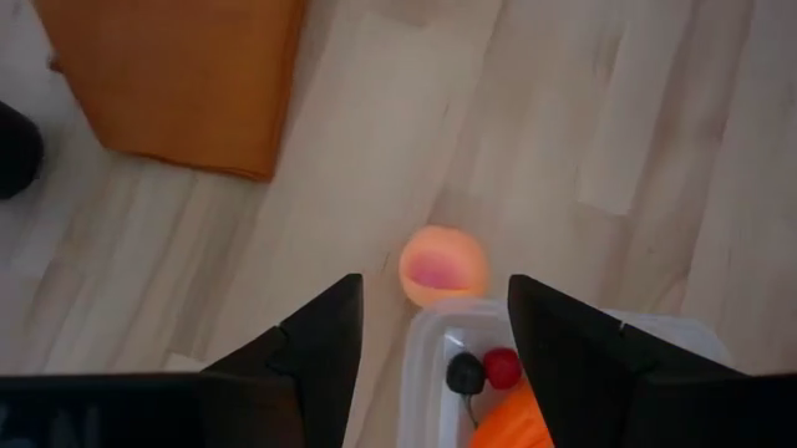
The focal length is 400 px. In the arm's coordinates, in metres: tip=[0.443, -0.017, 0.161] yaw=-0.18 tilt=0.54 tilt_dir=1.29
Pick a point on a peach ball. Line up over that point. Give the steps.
Peach ball: at (443, 264)
Where the gripper would land: (403, 302)
Offset right in the picture ≈ 0.021 m
Offset up in the picture ≈ 0.020 m
Picture right, in the arm's axes = (cos(yaw), sin(yaw)) = (cos(-0.18), sin(-0.18)) = (0.984, -0.179)
Picture up, in the arm's axes = (-sin(yaw), cos(yaw)) = (0.179, 0.984)
Move = offset right × picture right + offset up × picture up = 0.021 × (0.984, -0.179) + 0.020 × (0.179, 0.984) = (0.024, 0.016) m
New position = tip + move = (0.443, -0.017) + (0.024, 0.016) = (0.467, -0.001) m
Distance to move = √(0.024² + 0.016²) = 0.029 m
Already lined up (within 0.02 m)? 0.029 ≥ 0.02, so no
